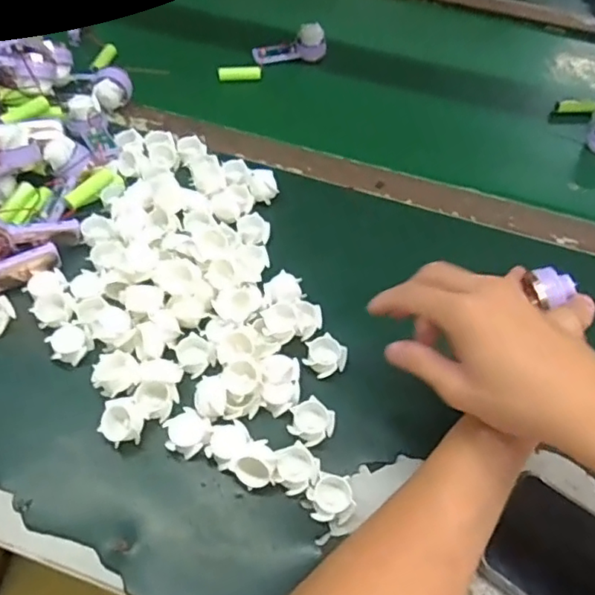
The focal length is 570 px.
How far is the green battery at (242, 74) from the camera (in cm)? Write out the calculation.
Endpoints: (217, 74), (261, 73)
Physical span ≈ 5.3 cm
Span in pixels = √((261 - 217)² + (74 - 73)²) = 44 px
Depth = focal length × physical span / span in pixels = 570 × 5.3 / 44 = 68.7 cm
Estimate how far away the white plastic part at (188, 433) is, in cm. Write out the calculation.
Endpoints: (168, 450), (202, 417)
Physical span ≈ 3.3 cm
Span in pixels = √((202 - 168)² + (450 - 417)²) = 47 px
Depth = focal length × physical span / span in pixels = 570 × 3.3 / 47 = 40.0 cm
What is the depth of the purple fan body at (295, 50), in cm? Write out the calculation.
Endpoints: (251, 50), (326, 45)
Physical span ≈ 9.3 cm
Span in pixels = √((326 - 251)² + (50 - 45)²) = 75 px
Depth = focal length × physical span / span in pixels = 570 × 9.3 / 75 = 70.7 cm
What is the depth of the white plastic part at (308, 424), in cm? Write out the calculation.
Endpoints: (292, 407), (330, 437)
Physical span ≈ 3.4 cm
Span in pixels = √((330 - 292)² + (437 - 407)²) = 48 px
Depth = focal length × physical span / span in pixels = 570 × 3.4 / 48 = 40.4 cm
